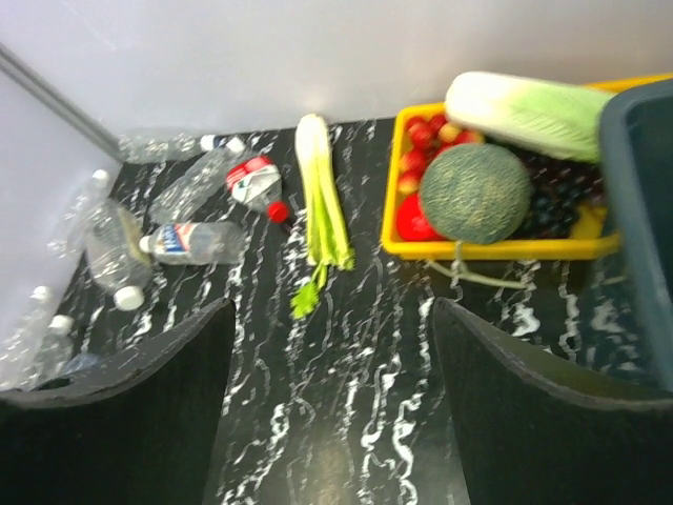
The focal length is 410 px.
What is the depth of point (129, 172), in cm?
91.3
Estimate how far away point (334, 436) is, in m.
0.53
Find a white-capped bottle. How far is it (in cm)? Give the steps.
Location: (66, 242)
Opposite edges: (60, 257), (101, 169)
Size in pixels = √((101 - 60)² + (257 - 169)²) = 97 px
Physical size ≈ 21.1 cm
Depth = focal length · physical size / size in pixels = 410 · 21.1 / 97 = 89.2 cm
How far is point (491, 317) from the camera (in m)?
0.53
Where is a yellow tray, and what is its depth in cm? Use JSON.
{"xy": [585, 244], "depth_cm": 47.0}
